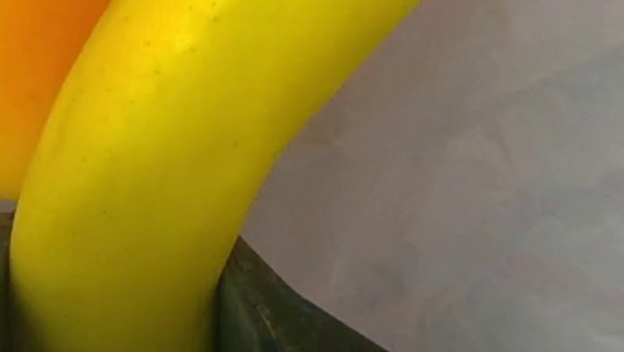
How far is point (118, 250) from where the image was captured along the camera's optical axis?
10.2cm

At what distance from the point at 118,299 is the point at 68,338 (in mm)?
10

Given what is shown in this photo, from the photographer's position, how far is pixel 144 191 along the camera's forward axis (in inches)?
3.95

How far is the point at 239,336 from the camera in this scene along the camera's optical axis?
102 mm

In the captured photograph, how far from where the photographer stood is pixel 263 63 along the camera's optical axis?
0.10 metres

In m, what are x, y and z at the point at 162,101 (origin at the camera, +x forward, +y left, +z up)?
(0.098, 0.019, 0.009)

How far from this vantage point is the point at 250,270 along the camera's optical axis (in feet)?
0.38

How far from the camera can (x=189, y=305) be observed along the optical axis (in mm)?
111

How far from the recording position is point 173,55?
0.10m

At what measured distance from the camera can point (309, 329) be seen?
96mm

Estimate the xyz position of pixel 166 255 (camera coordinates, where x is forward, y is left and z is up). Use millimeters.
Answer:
(105, 20, -11)

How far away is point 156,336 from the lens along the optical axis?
0.11m

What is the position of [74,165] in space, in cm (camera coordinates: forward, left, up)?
(10.0, 3.1, 0.1)
